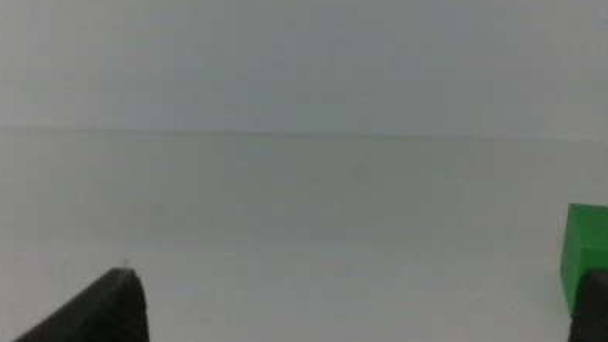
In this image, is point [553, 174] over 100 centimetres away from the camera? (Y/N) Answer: N
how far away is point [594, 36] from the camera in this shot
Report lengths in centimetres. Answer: Approximately 60.8 centimetres.
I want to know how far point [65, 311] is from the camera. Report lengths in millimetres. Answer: 100 millimetres or so.
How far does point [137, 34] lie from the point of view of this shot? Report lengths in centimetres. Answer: Point [137, 34] sits about 63.9 centimetres away.
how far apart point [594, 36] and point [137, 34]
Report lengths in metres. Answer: ~0.411 metres
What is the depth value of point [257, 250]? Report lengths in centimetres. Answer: 48.6 centimetres or so.
